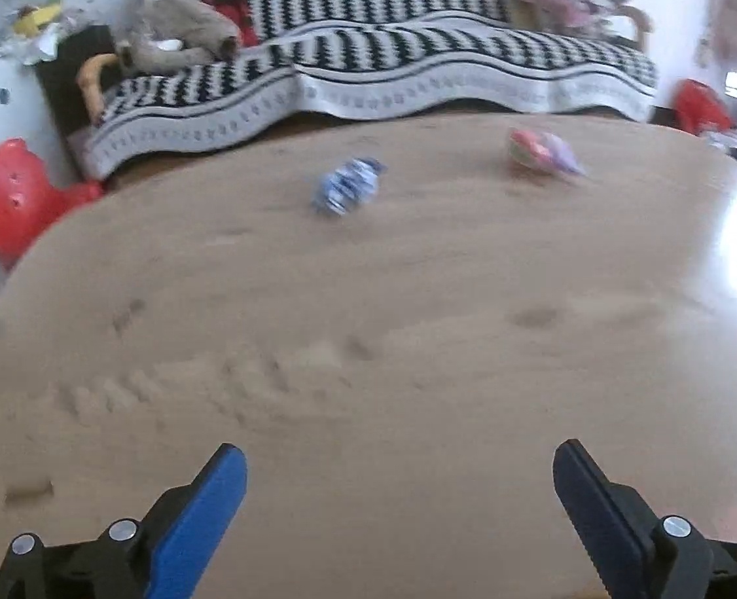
depth of the spot at (x=642, y=145)
Answer: Estimated at 45.1cm.
Which of the spot at (x=193, y=420) or the spot at (x=570, y=431) is the shorter distance from the camera?
Answer: I'd say the spot at (x=570, y=431).
The spot at (x=432, y=262) and the spot at (x=573, y=397): distance?
Answer: Around 14.3cm.
The spot at (x=432, y=262) is it farther from camera than the spot at (x=372, y=54)? (Y/N)
Answer: N
